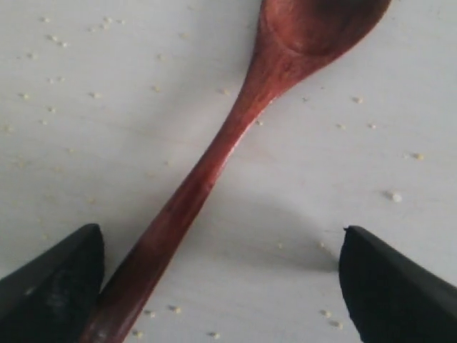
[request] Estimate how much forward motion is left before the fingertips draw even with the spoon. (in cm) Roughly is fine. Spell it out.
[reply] three centimetres
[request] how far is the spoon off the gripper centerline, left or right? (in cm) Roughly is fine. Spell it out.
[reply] right: three centimetres
